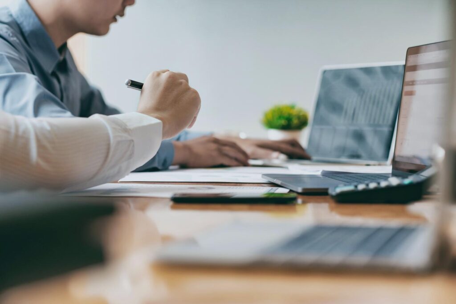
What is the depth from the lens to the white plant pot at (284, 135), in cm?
157.1
